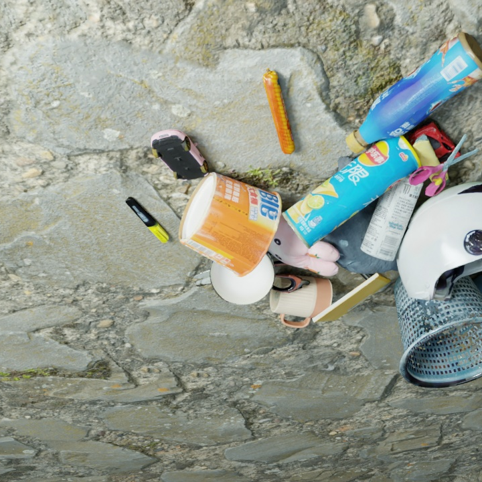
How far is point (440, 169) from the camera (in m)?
0.92
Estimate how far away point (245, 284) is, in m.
1.08
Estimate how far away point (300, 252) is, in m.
1.03
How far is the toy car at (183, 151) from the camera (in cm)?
90.8
